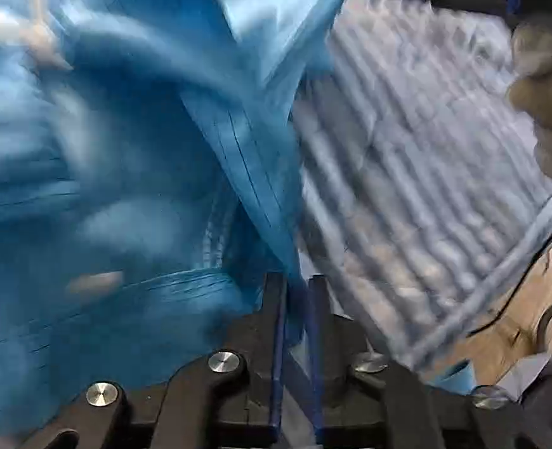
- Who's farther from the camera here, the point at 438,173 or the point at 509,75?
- the point at 509,75
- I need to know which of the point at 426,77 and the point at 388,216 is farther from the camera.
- the point at 426,77
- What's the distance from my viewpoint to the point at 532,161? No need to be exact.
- 33 centimeters
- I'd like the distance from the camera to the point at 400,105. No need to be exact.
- 27 centimeters
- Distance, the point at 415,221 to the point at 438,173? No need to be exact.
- 5 centimeters
